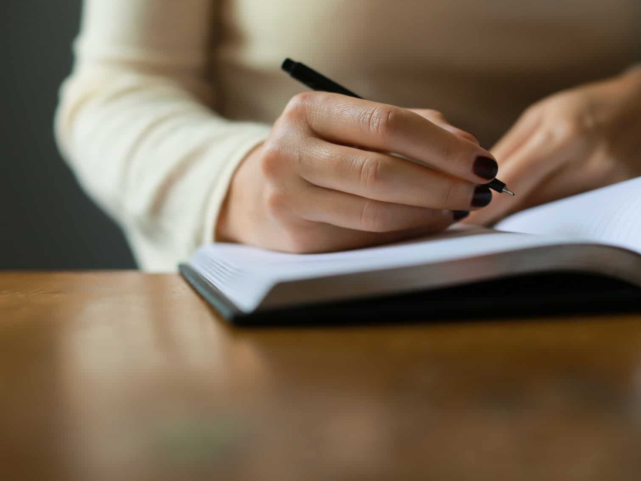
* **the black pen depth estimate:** 36.8 centimetres.
